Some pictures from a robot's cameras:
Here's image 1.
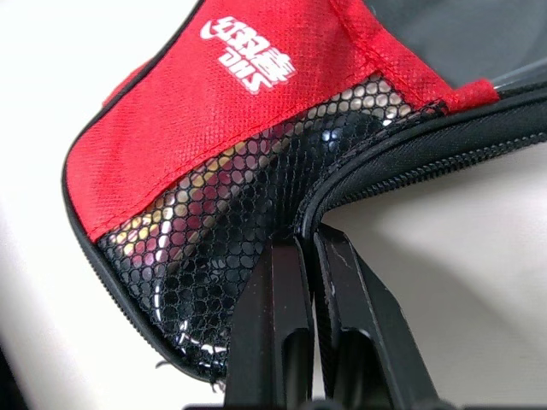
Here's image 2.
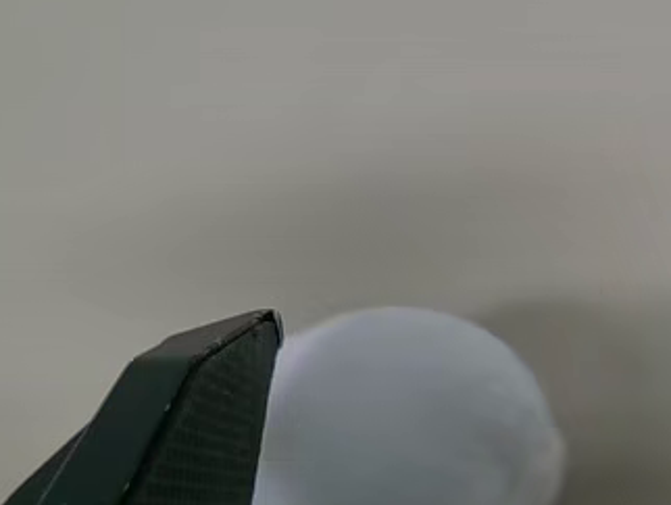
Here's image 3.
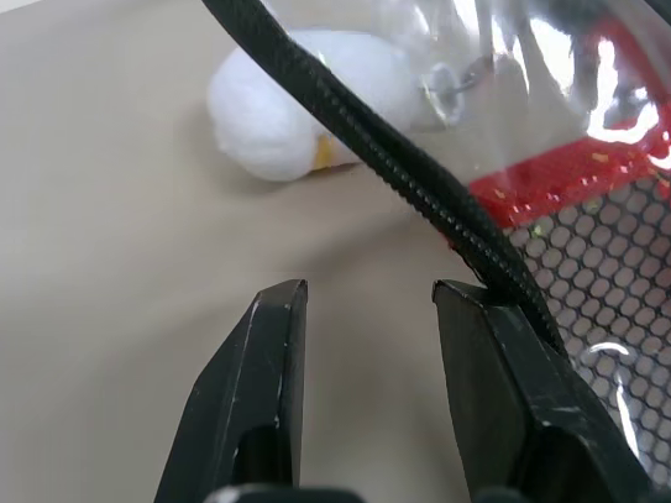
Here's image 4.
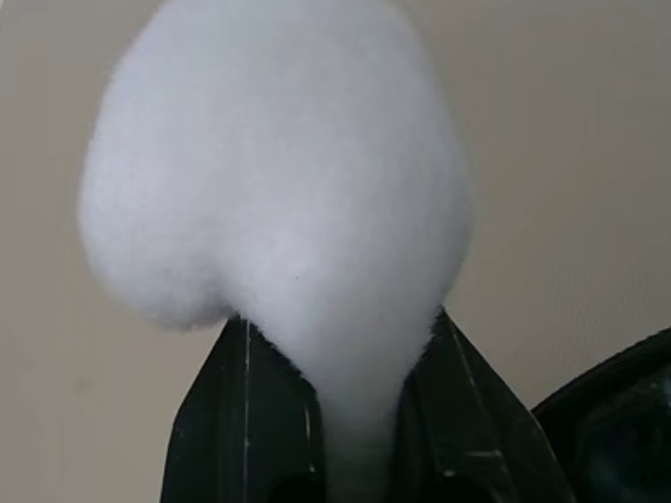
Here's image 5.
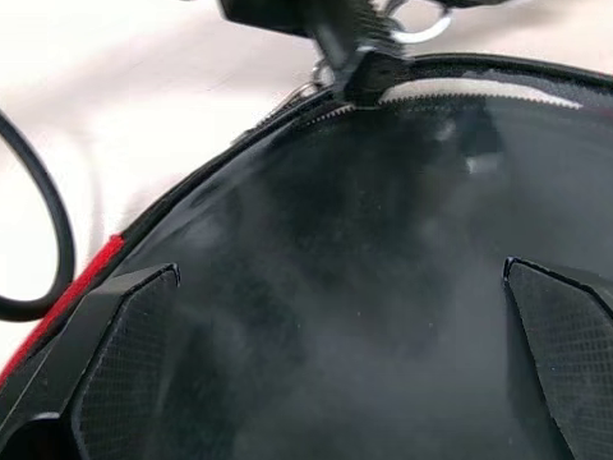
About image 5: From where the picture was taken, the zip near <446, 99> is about 0.138 m away.
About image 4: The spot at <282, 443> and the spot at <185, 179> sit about 0.028 m from each other.
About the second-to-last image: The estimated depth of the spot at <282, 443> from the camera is 0.061 m.
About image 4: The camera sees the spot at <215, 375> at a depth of 0.064 m.
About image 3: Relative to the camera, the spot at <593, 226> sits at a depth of 0.097 m.
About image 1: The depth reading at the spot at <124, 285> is 0.101 m.
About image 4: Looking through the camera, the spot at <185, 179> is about 0.068 m away.
